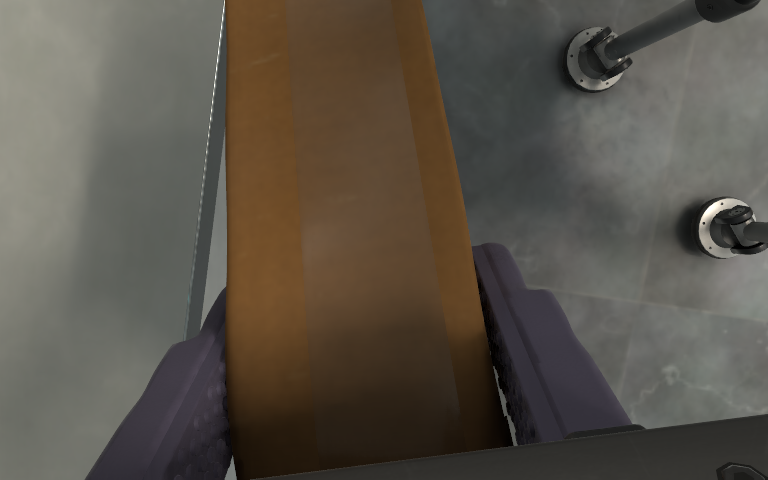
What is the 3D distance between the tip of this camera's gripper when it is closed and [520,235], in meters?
0.721

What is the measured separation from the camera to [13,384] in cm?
38.1

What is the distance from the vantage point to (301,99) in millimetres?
136

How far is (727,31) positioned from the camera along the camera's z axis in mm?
818

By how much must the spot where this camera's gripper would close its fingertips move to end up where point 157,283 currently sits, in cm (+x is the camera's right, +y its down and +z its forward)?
(-16.0, 1.6, 22.6)

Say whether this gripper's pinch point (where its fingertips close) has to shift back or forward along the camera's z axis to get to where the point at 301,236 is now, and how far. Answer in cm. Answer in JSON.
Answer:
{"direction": "back", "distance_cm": 3.0}

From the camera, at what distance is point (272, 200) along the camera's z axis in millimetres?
127

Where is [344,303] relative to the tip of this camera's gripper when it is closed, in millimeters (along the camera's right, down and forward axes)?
(-4, -1, -37)

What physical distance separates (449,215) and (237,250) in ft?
0.165

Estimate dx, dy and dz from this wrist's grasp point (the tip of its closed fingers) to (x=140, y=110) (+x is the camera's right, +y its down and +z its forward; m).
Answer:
(-0.166, -0.106, 0.213)

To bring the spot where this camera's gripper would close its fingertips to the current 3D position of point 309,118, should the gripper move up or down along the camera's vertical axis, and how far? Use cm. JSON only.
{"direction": "up", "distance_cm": 4.7}

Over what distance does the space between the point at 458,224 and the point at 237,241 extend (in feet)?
0.171

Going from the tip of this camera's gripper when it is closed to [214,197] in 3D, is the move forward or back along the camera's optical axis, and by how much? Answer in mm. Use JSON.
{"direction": "forward", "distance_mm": 252}

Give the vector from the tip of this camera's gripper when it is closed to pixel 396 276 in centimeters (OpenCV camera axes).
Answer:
(0.7, -0.7, -3.6)

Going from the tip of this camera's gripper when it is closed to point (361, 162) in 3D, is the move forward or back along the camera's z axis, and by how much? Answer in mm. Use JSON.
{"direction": "back", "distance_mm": 24}

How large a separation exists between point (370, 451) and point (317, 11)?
117 mm

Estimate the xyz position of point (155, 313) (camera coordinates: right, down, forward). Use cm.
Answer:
(-16.8, 5.4, 38.0)

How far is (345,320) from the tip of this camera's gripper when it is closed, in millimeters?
39

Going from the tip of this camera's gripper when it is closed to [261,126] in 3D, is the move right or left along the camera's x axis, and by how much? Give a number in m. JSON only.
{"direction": "left", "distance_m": 0.027}

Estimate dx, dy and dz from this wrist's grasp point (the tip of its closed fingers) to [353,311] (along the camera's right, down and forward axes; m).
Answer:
(-0.002, 0.000, -0.038)
